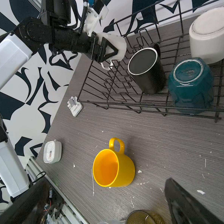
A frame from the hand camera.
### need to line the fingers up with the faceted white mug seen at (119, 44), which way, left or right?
Right

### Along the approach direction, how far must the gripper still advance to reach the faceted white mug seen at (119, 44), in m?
0.433 m

